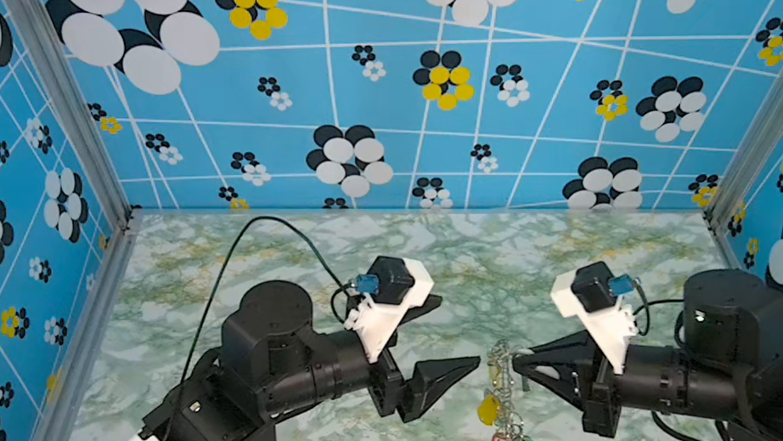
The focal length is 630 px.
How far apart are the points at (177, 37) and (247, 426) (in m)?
0.723
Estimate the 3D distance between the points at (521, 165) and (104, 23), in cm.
75.1
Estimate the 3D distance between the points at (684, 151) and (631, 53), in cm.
25.4
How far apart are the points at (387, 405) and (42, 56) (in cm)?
81.5
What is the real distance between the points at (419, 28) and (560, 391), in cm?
62.9
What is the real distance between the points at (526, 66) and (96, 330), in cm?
85.2
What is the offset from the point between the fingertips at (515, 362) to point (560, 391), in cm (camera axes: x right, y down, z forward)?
3.7, 2.4, -2.4
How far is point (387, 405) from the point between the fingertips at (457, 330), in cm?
10.8
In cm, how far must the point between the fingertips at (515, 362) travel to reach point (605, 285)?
14.1
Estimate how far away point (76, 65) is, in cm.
101.2
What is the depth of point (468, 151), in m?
1.163
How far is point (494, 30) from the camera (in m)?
0.976
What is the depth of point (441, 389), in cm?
57.6
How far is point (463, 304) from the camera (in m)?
1.095
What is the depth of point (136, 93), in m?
1.057
